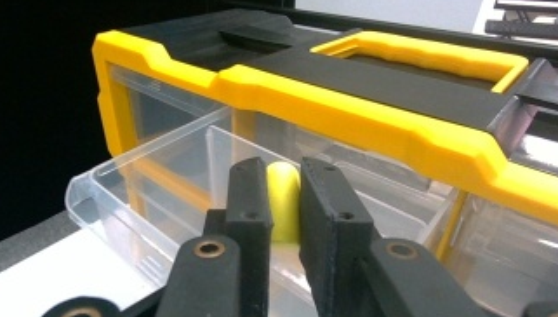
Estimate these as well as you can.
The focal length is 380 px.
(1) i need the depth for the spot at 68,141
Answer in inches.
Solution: 50.4 in
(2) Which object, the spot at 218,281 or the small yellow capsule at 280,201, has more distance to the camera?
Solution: the small yellow capsule at 280,201
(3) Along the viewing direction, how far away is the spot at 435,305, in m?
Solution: 0.058 m
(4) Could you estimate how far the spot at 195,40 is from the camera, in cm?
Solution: 25.8 cm
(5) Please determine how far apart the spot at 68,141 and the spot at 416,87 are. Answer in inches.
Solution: 53.7 in
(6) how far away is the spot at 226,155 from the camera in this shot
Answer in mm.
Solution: 192 mm
